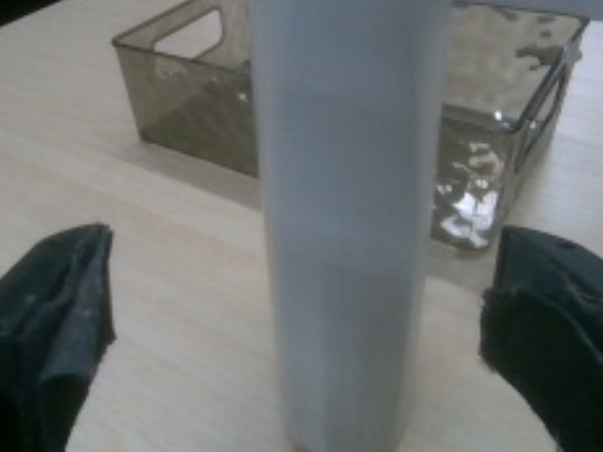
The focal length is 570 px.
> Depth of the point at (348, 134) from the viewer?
roughly 13.3 cm
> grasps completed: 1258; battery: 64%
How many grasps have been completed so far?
1258 grasps
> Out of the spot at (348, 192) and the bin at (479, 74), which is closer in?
the spot at (348, 192)
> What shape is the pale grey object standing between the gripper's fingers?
It is a tall, roughly cylindrical shape that narrows toward the bottom.
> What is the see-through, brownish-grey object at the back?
It is an open plastic storage basket.
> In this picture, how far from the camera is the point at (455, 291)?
roughly 29.5 cm
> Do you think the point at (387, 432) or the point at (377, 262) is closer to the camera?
the point at (377, 262)
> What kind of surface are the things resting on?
A light wood-grain tabletop
